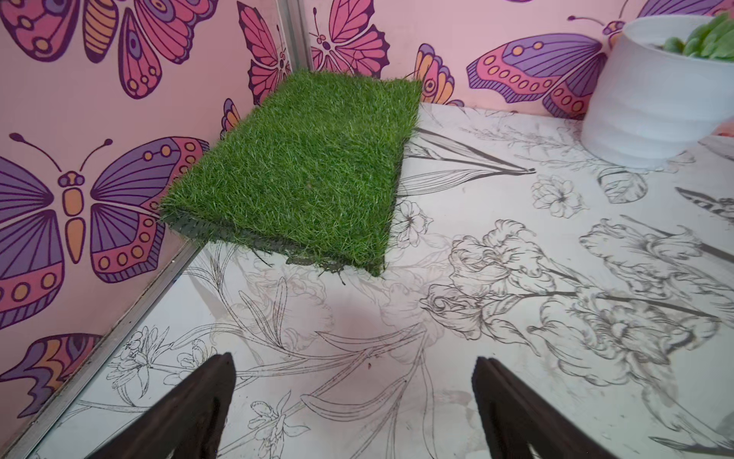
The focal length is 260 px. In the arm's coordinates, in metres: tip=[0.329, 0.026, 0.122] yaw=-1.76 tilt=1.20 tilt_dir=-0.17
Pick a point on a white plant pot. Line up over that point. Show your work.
White plant pot: pixel (655, 98)
Where the gripper would land: (364, 418)
Offset right in the picture ~ 0.293 m
Offset up in the picture ~ 0.224 m
Picture right, in the arm's axes = (cos(yaw), sin(yaw)) = (cos(-1.76), sin(-1.76)) = (-0.188, -0.982)
Picture up, in the arm's axes = (-sin(yaw), cos(yaw)) = (0.982, -0.188)
Move = offset right * picture right + offset up * picture up = 0.293 * (-0.188, -0.982) + 0.224 * (0.982, -0.188) = (0.165, -0.330) m
Target = tip + move = (0.329, 0.026) + (0.165, -0.330) = (0.494, -0.304) m
Distance to move = sqrt(0.165**2 + (-0.330)**2) = 0.369 m
Lined up to begin with (within 0.02 m)? 0.369 >= 0.02, so no
